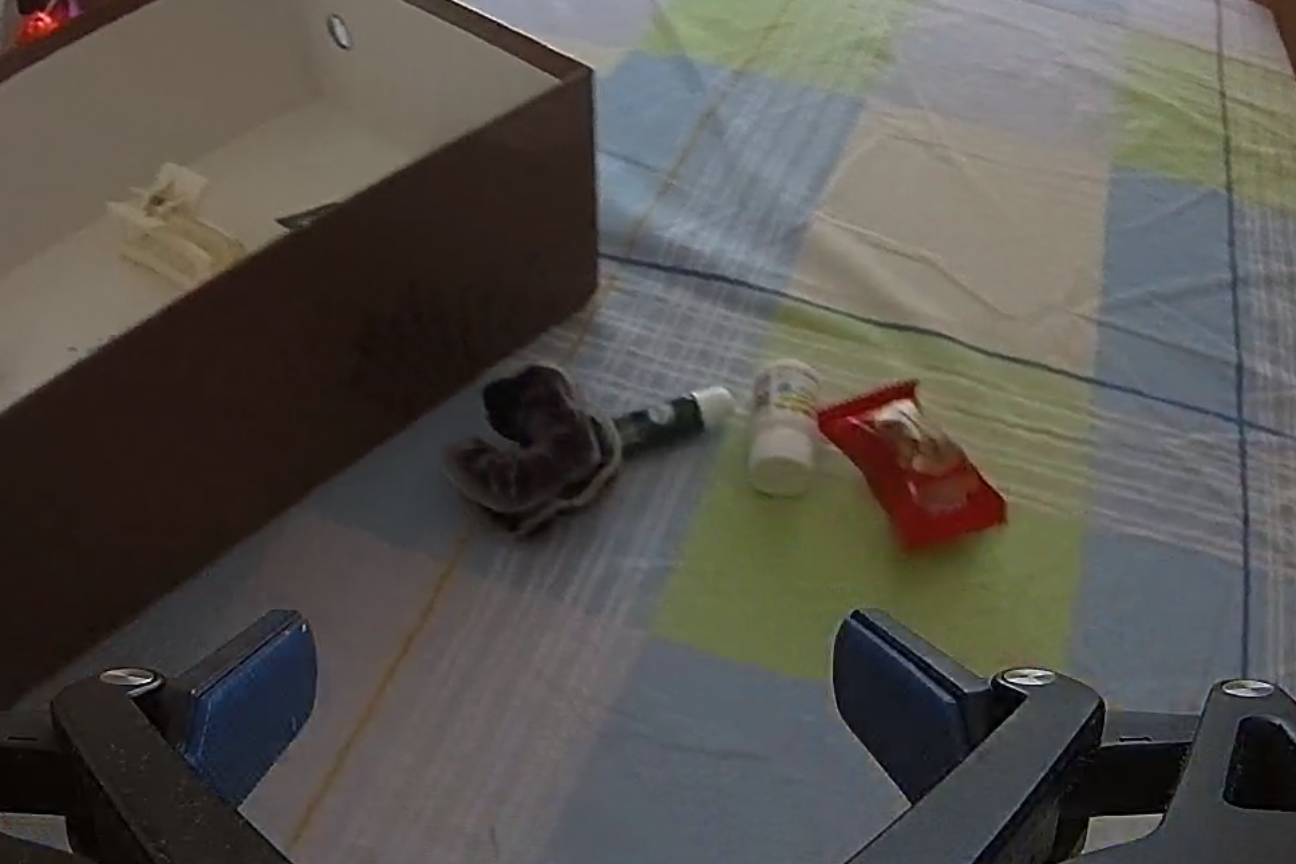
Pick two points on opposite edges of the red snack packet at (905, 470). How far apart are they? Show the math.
Actual span ≈ 3.6 cm
Edges: (872, 494), (950, 439)
Apparent span = √((950 - 872)² + (494 - 439)²) = 95 px
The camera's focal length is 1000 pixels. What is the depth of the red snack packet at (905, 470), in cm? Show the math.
Distance = focal length · actual span / apparent span = 1000 · 3.6 / 95 = 37.9 cm
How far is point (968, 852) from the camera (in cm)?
6.4
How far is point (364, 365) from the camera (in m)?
0.369
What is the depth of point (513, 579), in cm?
36.1
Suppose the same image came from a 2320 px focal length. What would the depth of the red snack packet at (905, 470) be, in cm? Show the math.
Distance = focal length · actual span / apparent span = 2320 · 3.6 / 95 = 87.9 cm
